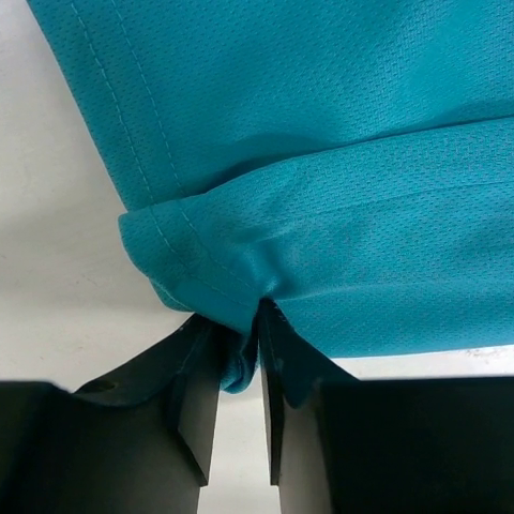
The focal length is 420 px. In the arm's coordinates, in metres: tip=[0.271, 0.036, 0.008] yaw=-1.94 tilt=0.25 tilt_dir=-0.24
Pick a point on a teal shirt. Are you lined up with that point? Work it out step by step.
Teal shirt: at (380, 166)
Going straight down, the gripper lands at: (238, 309)
Error right in the image ≈ 0.039 m
Error up in the image ≈ 0.057 m
Image right, in the arm's axes = (cos(yaw), sin(yaw)) = (cos(-1.94), sin(-1.94)) = (-0.361, -0.933)
Image up, in the arm's axes = (-sin(yaw), cos(yaw)) = (0.933, -0.361)
Move = error right × image right + error up × image up = 0.039 × (-0.361, -0.933) + 0.057 × (0.933, -0.361) = (0.039, -0.057) m
Target = tip + move = (0.271, 0.036) + (0.039, -0.057) = (0.310, -0.021) m
Length of the move = √(0.039² + (-0.057)²) = 0.069 m
Lined up (within 0.02 m)? 0.069 ≥ 0.02, so no
